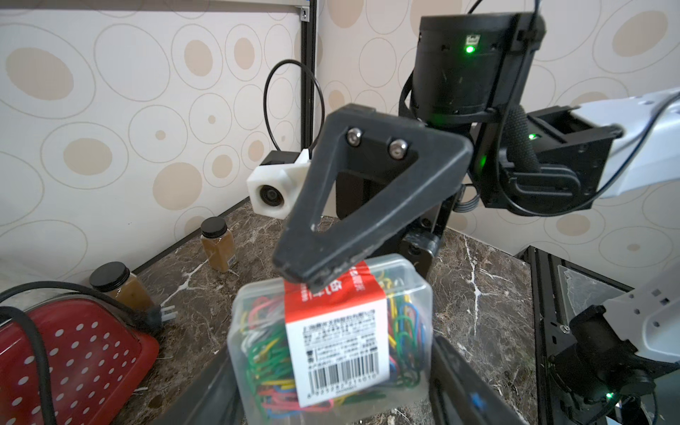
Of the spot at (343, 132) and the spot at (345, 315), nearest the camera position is the spot at (345, 315).
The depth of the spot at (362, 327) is 8 cm.
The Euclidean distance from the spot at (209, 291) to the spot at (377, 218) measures 48 cm.
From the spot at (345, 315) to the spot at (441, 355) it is 4 cm.
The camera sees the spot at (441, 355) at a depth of 8 cm.
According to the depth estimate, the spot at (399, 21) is 55 cm from the camera.
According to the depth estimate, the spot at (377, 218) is 8 cm from the camera.
